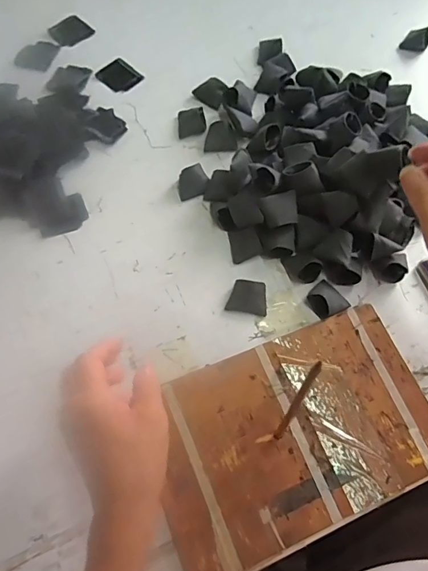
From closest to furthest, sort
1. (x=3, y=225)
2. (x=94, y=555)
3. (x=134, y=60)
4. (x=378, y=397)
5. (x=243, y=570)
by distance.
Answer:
(x=94, y=555)
(x=243, y=570)
(x=378, y=397)
(x=3, y=225)
(x=134, y=60)

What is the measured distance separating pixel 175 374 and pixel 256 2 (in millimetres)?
613

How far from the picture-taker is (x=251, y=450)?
40.1cm

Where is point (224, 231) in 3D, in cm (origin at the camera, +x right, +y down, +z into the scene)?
(1.5, -6.4, 52.3)

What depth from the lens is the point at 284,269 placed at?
1.629 feet

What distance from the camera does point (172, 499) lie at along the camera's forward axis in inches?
15.19

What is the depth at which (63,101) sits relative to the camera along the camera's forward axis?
1.917ft

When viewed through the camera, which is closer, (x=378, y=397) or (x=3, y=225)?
(x=378, y=397)

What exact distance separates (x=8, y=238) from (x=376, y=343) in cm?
43.6

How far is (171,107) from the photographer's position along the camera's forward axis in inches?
24.12

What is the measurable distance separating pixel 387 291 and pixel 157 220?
28.4 cm

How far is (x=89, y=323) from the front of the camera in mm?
473

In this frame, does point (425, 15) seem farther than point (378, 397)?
Yes

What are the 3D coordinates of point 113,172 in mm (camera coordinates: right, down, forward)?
(-125, -142, 562)

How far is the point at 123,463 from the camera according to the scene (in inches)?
10.78

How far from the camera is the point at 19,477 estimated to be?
16.08 inches

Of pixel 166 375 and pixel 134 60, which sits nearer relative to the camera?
pixel 166 375

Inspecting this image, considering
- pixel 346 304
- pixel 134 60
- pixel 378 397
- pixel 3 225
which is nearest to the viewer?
pixel 378 397

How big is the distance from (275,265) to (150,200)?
17.6 centimetres

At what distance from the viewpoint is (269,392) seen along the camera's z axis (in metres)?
0.424

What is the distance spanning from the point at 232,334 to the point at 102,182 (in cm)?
25.7

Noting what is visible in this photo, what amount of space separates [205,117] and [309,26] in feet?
0.850

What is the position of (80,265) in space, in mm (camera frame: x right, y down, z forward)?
(-151, -22, 505)
